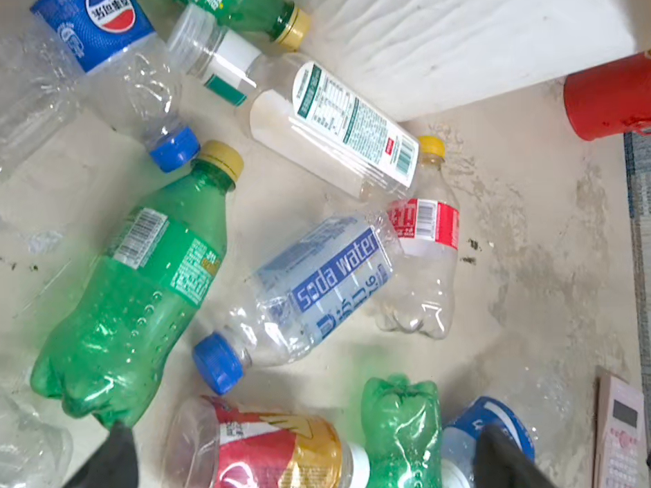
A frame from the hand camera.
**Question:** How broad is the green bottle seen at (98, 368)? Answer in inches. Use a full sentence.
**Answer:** The span of the green bottle seen at (98, 368) from edge to edge is 2.2 inches.

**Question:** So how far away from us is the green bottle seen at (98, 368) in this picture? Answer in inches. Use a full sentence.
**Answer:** The green bottle seen at (98, 368) lies at roughly 8.9 inches from the camera.

